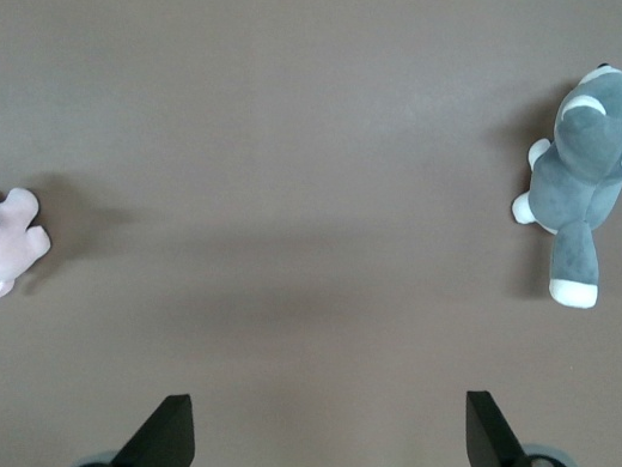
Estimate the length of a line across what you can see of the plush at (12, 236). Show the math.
Real size ≈ 13.3 cm
Endpoints: (12, 189), (12, 286)
Size in pixels = 286 - 189 = 97 px
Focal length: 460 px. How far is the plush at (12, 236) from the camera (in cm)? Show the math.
Depth = focal length × real size / size in pixels = 460 × 13.3 / 97 = 63.1 cm
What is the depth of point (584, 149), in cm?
47.8
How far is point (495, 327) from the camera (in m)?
0.649
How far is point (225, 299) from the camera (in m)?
0.648
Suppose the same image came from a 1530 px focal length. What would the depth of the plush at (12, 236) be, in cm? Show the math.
Depth = focal length × real size / size in pixels = 1530 × 13.3 / 97 = 209.8 cm
